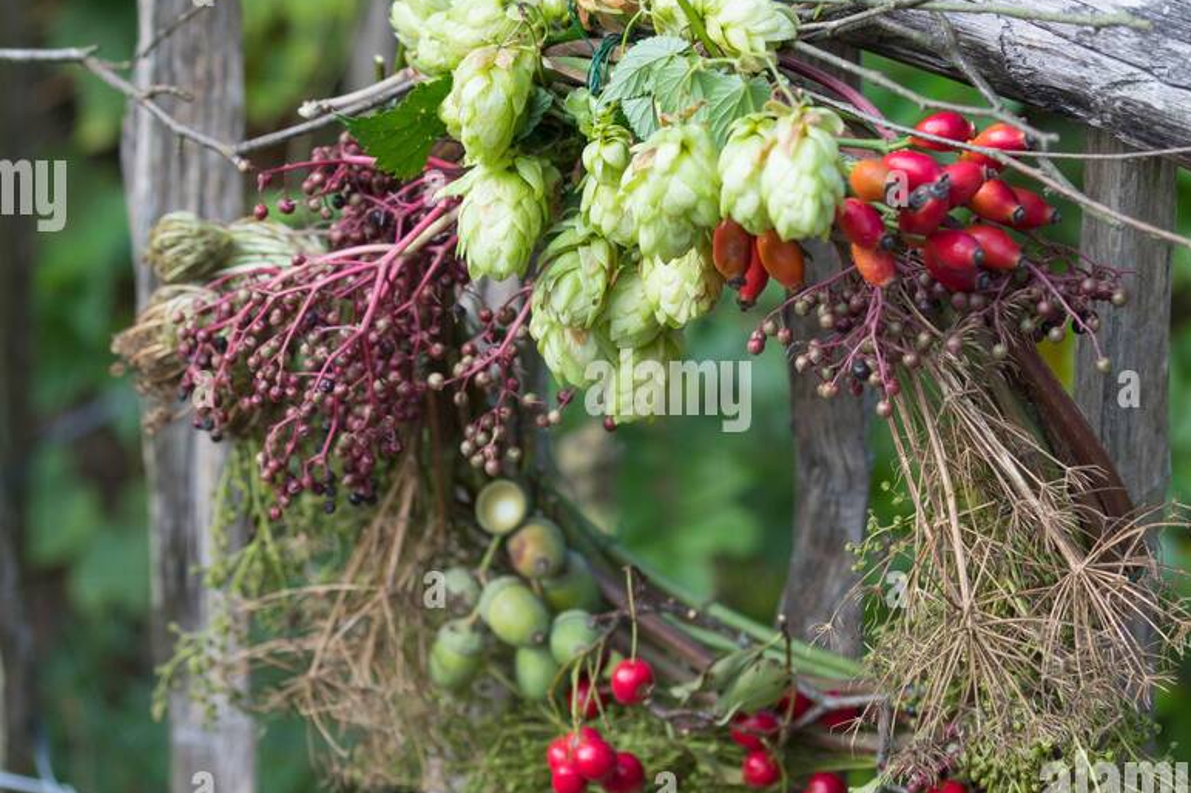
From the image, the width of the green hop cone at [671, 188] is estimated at 26 mm.
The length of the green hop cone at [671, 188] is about 38 mm.
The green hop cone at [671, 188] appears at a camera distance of 816 mm.
